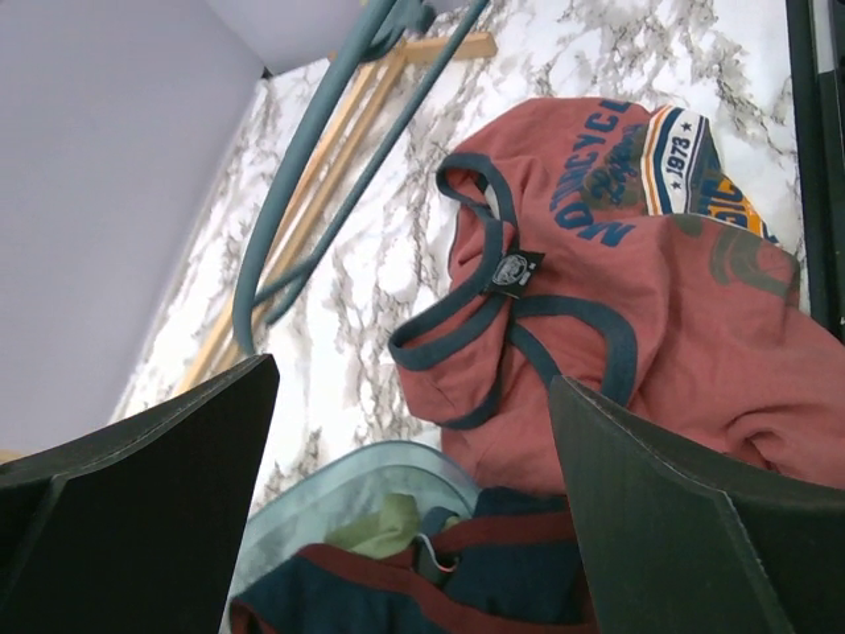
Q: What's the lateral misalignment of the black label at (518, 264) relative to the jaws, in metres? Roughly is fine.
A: 0.07 metres to the right
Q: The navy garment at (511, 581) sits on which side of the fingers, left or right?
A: Right
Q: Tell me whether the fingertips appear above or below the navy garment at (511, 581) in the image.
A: Above
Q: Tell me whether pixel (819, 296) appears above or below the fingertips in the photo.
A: Above
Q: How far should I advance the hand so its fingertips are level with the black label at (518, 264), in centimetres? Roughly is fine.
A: Roughly 18 centimetres
